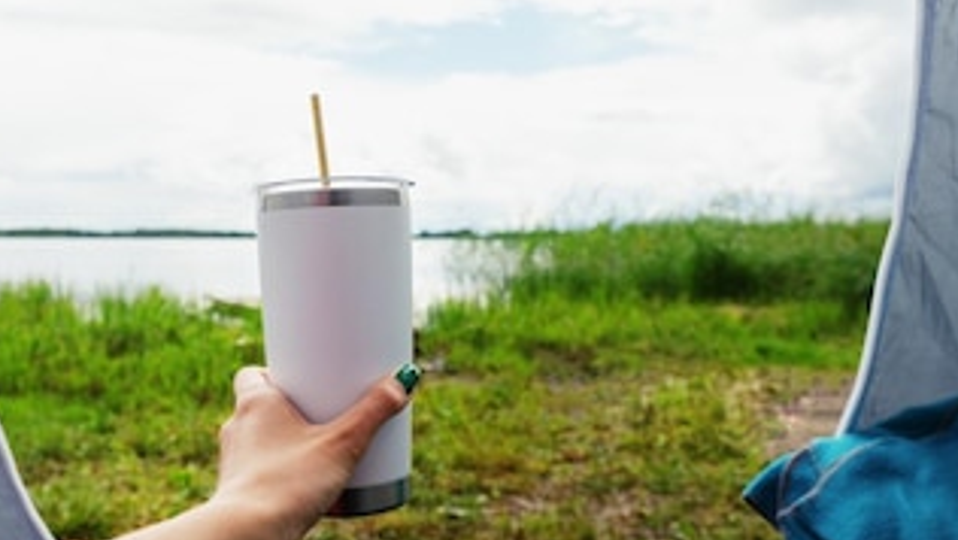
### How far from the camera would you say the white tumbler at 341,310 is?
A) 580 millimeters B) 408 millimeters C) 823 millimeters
C

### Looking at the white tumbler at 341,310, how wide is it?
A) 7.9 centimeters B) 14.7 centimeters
A

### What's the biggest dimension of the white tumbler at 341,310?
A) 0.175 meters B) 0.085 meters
A

